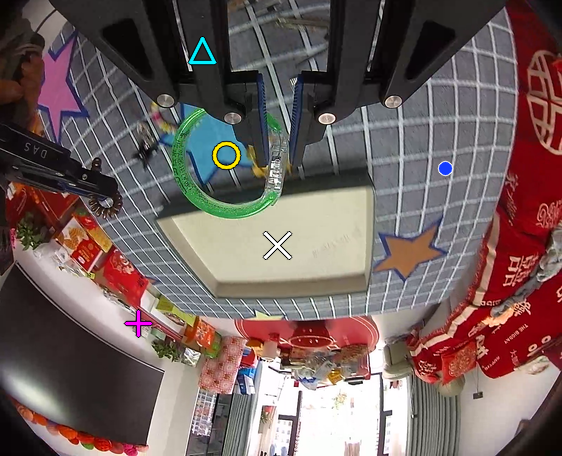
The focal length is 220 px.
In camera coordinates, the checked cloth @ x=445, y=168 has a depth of twenty centimetres.
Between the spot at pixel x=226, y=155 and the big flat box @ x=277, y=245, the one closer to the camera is the spot at pixel x=226, y=155.
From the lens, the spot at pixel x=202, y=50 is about four centimetres away.
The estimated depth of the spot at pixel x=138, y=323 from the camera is one hundred sixty-three centimetres.
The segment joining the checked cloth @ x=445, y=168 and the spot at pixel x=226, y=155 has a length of twenty-seven centimetres.
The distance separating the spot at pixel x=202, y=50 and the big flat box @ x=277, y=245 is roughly twenty-nine centimetres.
